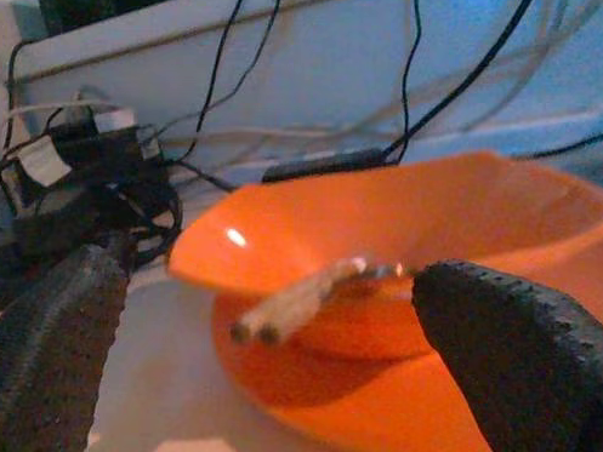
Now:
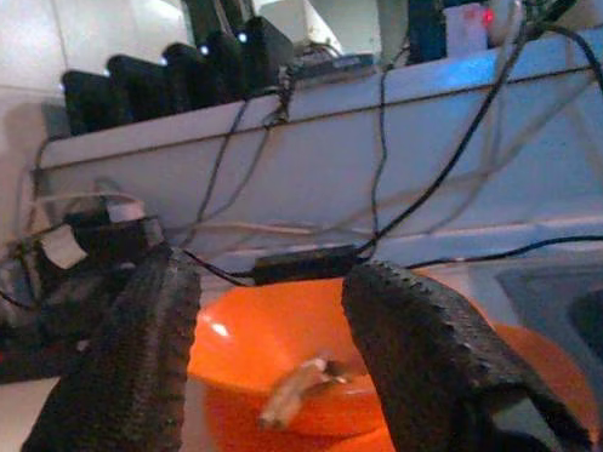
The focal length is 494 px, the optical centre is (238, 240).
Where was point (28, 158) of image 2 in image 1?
[0, 64]
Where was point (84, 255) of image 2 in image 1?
[68, 169]
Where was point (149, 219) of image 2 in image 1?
[142, 128]
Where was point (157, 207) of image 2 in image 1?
[150, 116]
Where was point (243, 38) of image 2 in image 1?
out of view
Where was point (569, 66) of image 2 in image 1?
out of view
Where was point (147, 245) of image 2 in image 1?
[140, 157]
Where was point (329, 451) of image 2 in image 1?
[378, 378]
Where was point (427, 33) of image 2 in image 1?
out of view
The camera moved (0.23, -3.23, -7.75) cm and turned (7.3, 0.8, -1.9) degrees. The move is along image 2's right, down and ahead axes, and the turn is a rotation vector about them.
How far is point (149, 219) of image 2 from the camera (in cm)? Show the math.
Match in image 1: (142, 128)
Lens distortion: small
Without the rotation = (142, 128) rotated by (-7.3, -0.8, 1.9) degrees = (140, 189)
Disparity in y = 189 - 219 = -30 px
Pixels from centre = 189 - 240 = -51 px
Depth = (focal length * move down - pixels from centre * move ahead) / disparity = (494 * (-3.23) - (-51) * (-7.75)) / (-30) = (-1595.62 - 395.25) / (-30) = -1990.87 / (-30) = 66.4 cm
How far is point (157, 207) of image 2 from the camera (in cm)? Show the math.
Match in image 1: (150, 116)
Lens distortion: small
Without the rotation = (150, 116) rotated by (-7.3, -0.8, 1.9) degrees = (148, 178)
Disparity in y = 178 - 207 = -29 px
Pixels from centre = 178 - 240 = -62 px
Depth = (focal length * move down - pixels from centre * move ahead) / disparity = (494 * (-3.23) - (-62) * (-7.75)) / (-29) = (-1595.62 - 480.5) / (-29) = -2076.12 / (-29) = 71.6 cm
